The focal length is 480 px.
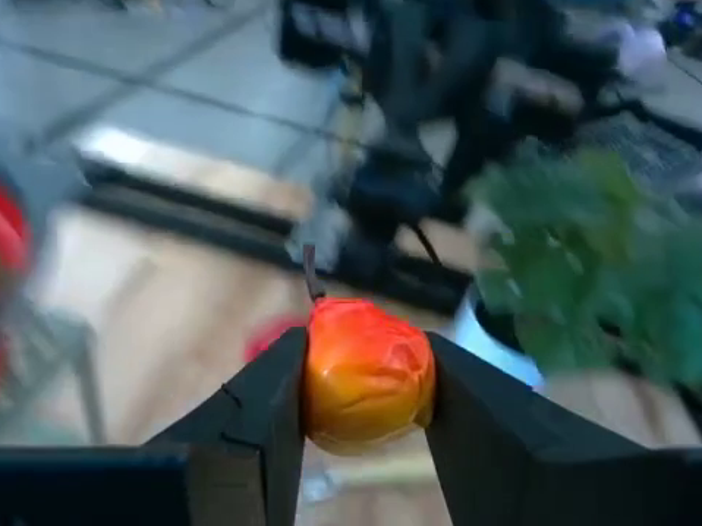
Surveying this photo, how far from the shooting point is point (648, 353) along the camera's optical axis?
30.7 centimetres

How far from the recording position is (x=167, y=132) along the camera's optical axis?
232.7 cm

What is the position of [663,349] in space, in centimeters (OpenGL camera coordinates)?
(19.3, -5.4, -30.6)

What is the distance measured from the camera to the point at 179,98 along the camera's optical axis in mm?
2627

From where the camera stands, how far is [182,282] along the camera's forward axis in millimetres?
465

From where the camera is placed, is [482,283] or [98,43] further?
[98,43]

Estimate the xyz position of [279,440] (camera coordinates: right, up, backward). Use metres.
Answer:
(-0.010, -0.026, -0.068)

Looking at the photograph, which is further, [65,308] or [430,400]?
[65,308]

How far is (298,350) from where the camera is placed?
0.301 feet

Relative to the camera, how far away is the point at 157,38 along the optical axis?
10.489 ft

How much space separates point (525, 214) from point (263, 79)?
10.173 feet

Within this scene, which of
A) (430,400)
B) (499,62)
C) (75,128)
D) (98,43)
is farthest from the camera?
(98,43)

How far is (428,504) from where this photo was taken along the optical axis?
35.7 cm

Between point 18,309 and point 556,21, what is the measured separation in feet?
0.921

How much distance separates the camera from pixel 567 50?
0.834 ft

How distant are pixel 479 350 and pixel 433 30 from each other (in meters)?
0.260

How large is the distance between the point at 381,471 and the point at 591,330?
180mm

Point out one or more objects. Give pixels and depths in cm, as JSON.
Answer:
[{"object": "small glossy orange-red toy fruit", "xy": [368, 371], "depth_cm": 8.5}]
